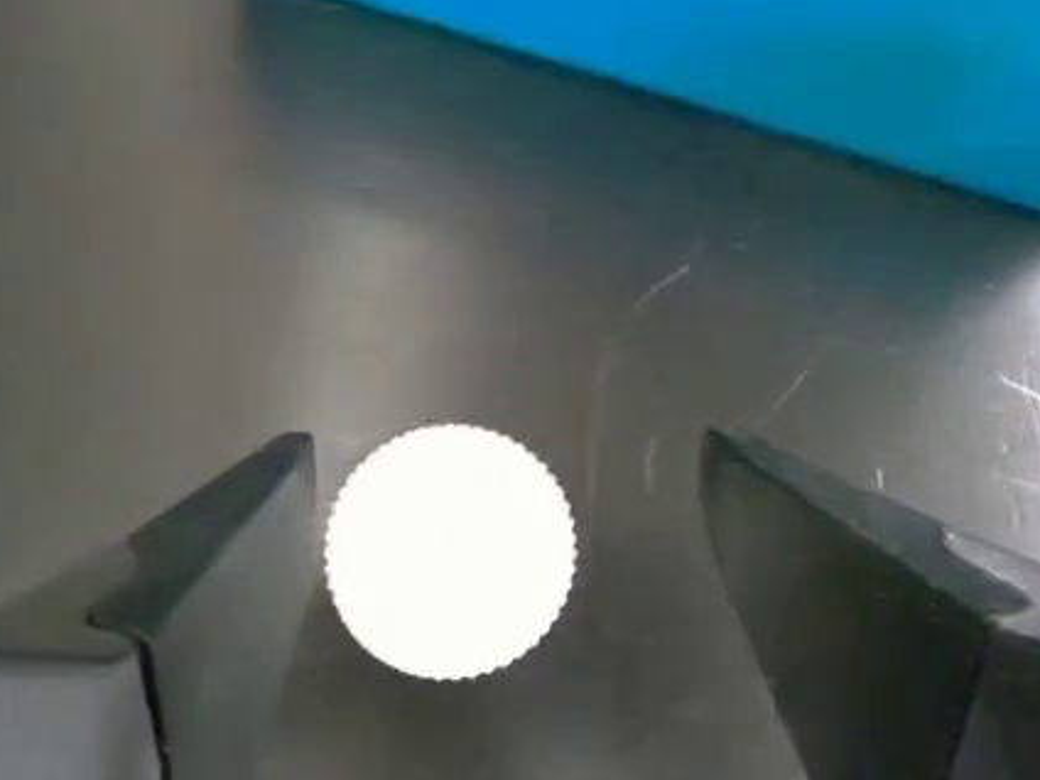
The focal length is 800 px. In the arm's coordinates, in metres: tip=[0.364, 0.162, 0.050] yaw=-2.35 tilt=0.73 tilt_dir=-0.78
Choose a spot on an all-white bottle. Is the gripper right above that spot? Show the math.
All-white bottle: pixel (452, 550)
Where the gripper would land: (527, 470)
Offset right in the image ≈ -0.010 m
Offset up in the image ≈ -0.011 m
Image right, in the arm's axes = (cos(yaw), sin(yaw)) = (cos(-2.35), sin(-2.35)) = (-0.703, -0.711)
Image up, in the arm's axes = (-sin(yaw), cos(yaw)) = (0.711, -0.703)
Move = offset right × image right + offset up × image up = -0.010 × (-0.703, -0.711) + (-0.011) × (0.711, -0.703) = (-0.001, 0.015) m
Goal = tip + move = (0.364, 0.162) + (-0.001, 0.015) = (0.363, 0.177) m
Distance to move = √((-0.001)² + 0.015²) = 0.015 m
Lined up (within 0.02 m)? 0.015 < 0.02, so yes
